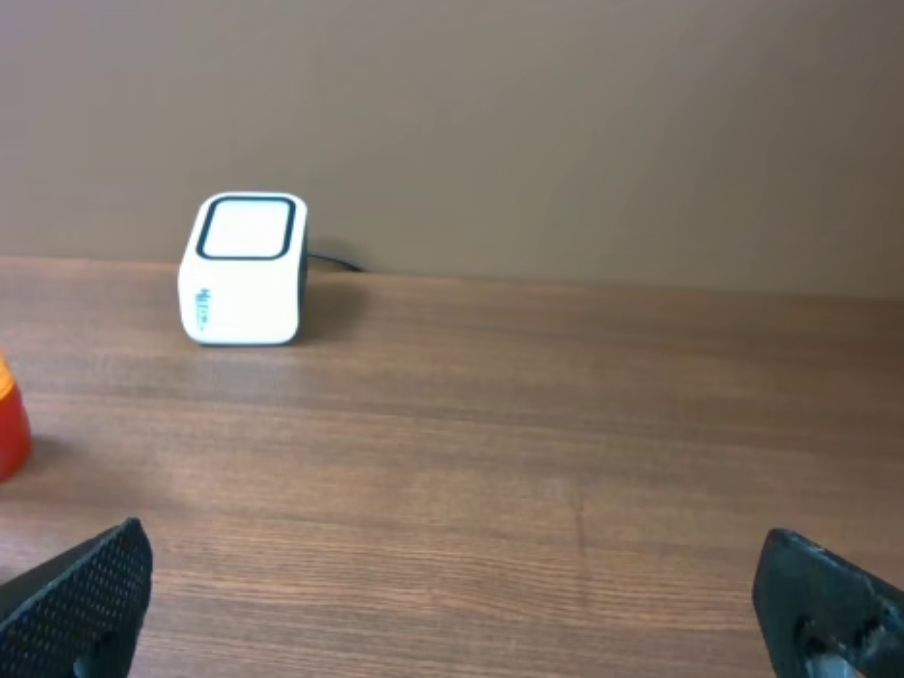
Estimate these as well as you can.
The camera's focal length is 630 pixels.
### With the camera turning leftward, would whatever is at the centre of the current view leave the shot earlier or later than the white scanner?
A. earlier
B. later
A

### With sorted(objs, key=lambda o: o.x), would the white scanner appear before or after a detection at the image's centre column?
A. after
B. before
B

